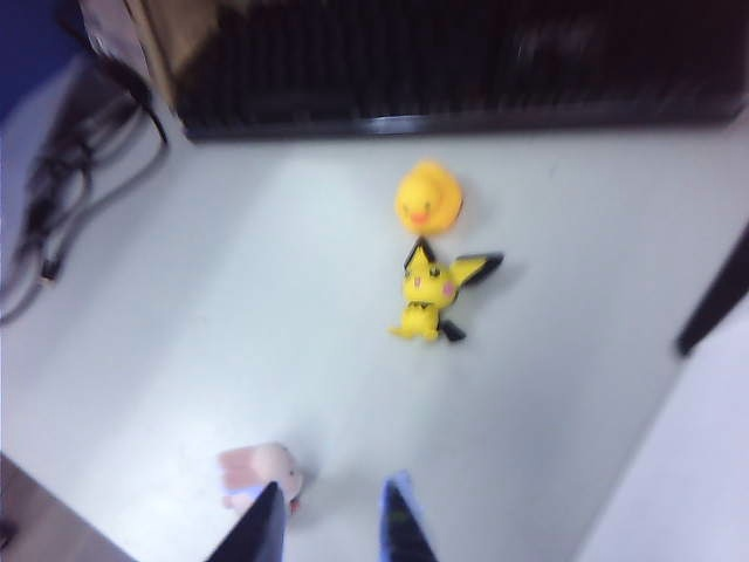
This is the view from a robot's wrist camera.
> the yellow duck at pixel (430, 196) how wide
Report lengths in millimeters. No need to be exact. Number only.
42
> Which sits closer to the camera, the yellow duck at pixel (430, 196) or the keyboard, in this frame?
yellow duck
> what is distance between the keyboard at pixel (287, 67) and the yellow duck at pixel (430, 196)
Report lengths in millimeters. No need to be exact. Number only.
187
